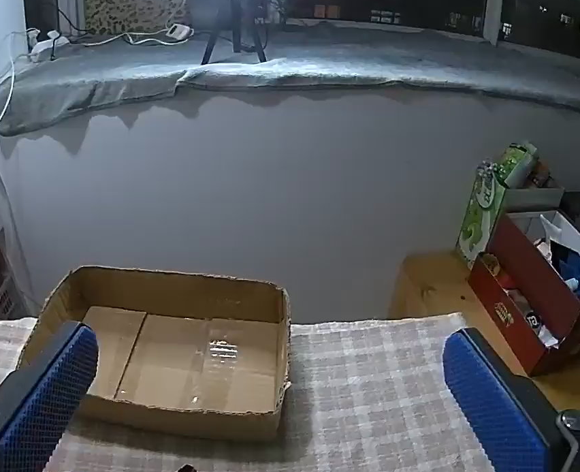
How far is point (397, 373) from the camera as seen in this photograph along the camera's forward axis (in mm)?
436

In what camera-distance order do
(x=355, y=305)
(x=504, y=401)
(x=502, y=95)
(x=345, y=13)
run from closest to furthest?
(x=504, y=401), (x=502, y=95), (x=355, y=305), (x=345, y=13)

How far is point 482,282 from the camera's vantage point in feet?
2.842

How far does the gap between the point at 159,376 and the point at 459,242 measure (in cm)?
82.2

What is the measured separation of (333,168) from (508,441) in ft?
2.602

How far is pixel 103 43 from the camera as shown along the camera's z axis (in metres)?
0.967

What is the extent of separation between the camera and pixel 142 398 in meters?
0.384

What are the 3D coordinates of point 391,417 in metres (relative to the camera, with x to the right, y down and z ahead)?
(0.104, 0.184, 0.390)

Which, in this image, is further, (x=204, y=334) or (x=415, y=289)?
(x=415, y=289)

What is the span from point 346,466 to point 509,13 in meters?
1.761

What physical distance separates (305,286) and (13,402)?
95.7 centimetres

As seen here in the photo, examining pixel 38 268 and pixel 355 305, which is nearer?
pixel 38 268

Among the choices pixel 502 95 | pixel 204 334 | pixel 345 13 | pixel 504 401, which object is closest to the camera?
pixel 504 401

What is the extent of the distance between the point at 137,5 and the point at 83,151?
0.714 meters

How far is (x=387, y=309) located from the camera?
1.111m

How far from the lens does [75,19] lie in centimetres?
116.2

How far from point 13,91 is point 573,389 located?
1.252m

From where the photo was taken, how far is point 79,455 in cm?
32.4

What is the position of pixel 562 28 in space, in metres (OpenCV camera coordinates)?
(1.263, -0.911, 1.440)

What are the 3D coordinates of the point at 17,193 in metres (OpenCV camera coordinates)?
(-0.596, -0.086, 0.778)

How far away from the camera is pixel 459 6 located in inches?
54.12

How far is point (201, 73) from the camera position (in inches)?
27.58
